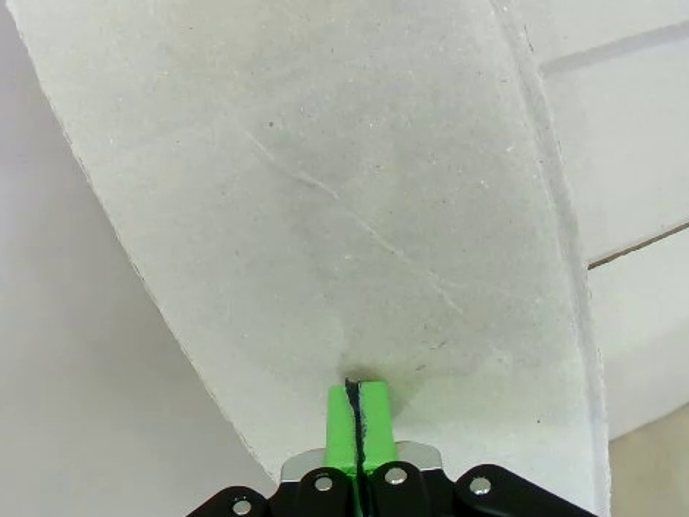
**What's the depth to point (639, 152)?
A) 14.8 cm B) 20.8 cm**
B

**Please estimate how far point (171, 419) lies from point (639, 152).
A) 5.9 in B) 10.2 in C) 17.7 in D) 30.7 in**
B

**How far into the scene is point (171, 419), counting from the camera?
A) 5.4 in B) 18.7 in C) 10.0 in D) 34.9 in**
C

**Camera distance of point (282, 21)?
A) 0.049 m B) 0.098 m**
B

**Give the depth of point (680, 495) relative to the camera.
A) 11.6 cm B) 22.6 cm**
B

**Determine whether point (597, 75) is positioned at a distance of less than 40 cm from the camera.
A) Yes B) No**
A

